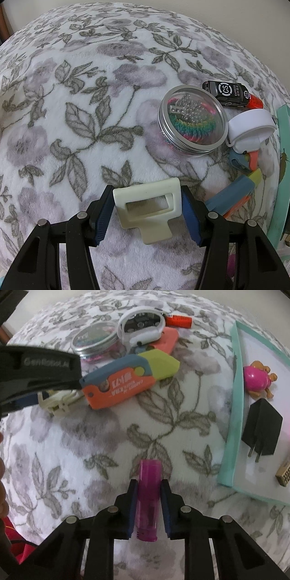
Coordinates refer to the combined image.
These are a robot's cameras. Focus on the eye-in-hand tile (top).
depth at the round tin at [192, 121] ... 12.0cm
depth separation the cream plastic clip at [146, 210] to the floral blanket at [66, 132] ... 2.1cm
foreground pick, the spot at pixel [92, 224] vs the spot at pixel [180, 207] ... the spot at pixel [92, 224]
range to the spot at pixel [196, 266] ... 10.3cm
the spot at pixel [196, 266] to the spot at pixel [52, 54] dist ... 37.4cm
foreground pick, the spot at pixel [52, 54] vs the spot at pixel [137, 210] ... the spot at pixel [137, 210]
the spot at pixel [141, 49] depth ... 18.3cm
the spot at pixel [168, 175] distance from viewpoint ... 13.1cm
